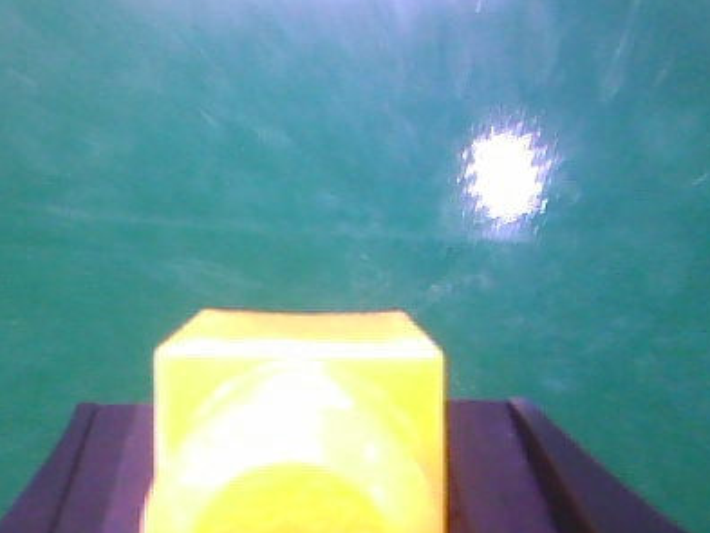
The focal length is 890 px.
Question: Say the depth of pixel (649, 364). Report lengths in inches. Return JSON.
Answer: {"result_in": 11.0}

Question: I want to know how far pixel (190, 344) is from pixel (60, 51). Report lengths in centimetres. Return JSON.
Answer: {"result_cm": 23.7}

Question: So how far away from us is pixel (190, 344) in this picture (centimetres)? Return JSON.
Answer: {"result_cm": 10.1}

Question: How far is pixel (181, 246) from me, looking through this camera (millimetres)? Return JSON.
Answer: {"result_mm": 291}

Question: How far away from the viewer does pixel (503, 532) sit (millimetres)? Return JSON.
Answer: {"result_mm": 93}

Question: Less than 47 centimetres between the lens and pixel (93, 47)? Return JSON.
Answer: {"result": true}

